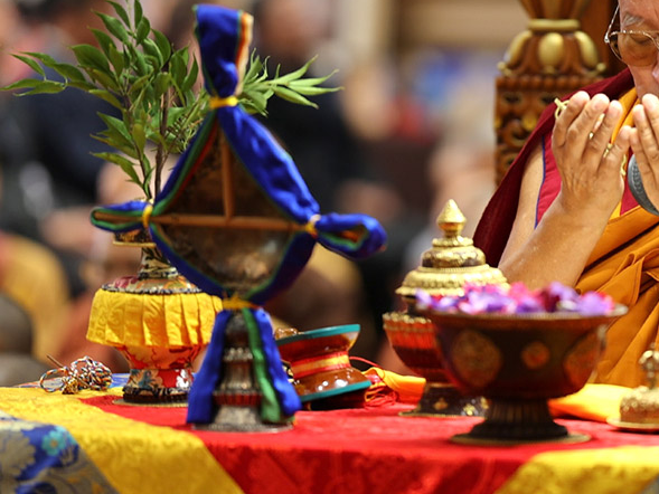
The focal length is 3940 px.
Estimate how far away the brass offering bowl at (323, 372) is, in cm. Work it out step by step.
Edge pixels: (317, 329), (333, 409)
Real span ~ 7.4 cm
Apparent span = sqrt((333 - 317)**2 + (409 - 329)**2) = 82 px
Depth = focal length * real span / apparent span = 3940 * 7.4 / 82 = 355.6 cm
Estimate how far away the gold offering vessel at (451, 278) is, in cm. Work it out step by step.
Edge pixels: (452, 200), (418, 416)
Real span ~ 19.1 cm
Apparent span = sqrt((452 - 418)**2 + (416 - 200)**2) = 219 px
Depth = focal length * real span / apparent span = 3940 * 19.1 / 219 = 343.6 cm
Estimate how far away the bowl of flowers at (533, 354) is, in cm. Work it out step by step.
Edge pixels: (417, 308), (624, 309)
Real span ~ 17.2 cm
Apparent span = sqrt((624 - 417)**2 + (309 - 308)**2) = 207 px
Depth = focal length * real span / apparent span = 3940 * 17.2 / 207 = 327.4 cm
